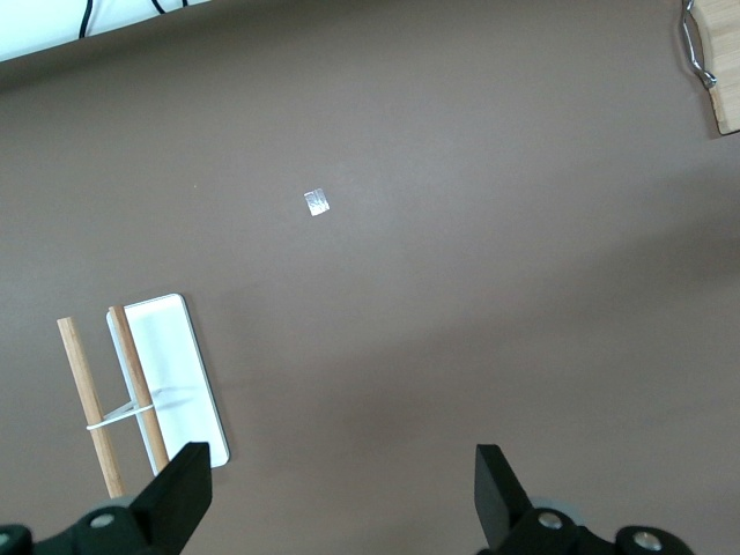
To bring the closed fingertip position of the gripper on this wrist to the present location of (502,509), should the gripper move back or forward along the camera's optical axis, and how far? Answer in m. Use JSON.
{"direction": "back", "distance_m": 0.047}

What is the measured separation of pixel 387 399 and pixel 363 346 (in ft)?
0.255

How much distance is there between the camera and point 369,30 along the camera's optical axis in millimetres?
565

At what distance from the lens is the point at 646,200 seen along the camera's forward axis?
0.565 meters

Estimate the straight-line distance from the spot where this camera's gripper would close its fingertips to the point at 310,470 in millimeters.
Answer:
482

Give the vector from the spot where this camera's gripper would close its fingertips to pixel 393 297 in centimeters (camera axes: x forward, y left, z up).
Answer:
(41.9, -3.6, 4.3)

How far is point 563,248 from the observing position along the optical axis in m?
0.572

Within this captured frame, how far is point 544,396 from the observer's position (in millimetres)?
584

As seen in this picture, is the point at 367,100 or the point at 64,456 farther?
the point at 64,456

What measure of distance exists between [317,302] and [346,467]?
0.226 m

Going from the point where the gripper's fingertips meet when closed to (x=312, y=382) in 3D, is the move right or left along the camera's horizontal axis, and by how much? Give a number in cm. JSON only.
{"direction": "left", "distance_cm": 7.0}

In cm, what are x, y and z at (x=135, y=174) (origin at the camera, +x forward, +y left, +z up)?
(58.6, 31.3, 14.3)

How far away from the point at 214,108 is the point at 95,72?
0.165m

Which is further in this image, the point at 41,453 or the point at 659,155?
the point at 41,453

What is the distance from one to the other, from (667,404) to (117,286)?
742 mm

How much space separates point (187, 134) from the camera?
58.0cm

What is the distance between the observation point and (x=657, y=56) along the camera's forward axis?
0.555m

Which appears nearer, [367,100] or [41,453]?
[367,100]

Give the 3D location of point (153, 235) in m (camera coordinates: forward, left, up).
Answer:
(0.590, 0.292, 0.063)

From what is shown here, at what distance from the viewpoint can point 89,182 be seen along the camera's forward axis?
589 millimetres

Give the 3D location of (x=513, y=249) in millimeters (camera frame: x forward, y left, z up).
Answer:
(574, -180, 43)

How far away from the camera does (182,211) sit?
0.587m

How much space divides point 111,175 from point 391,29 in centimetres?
41.0

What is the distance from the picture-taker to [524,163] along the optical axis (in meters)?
0.568

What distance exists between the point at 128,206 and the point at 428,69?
0.428m
